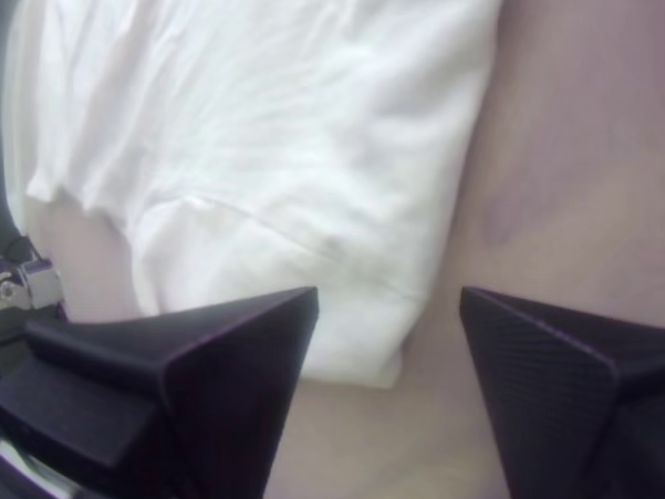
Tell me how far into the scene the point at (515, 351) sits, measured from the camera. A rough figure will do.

3 in

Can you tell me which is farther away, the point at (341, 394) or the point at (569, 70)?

the point at (341, 394)

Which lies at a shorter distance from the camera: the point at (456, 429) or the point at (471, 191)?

the point at (471, 191)

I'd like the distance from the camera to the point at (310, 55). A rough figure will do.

5 in

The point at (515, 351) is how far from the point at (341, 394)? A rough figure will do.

5 in

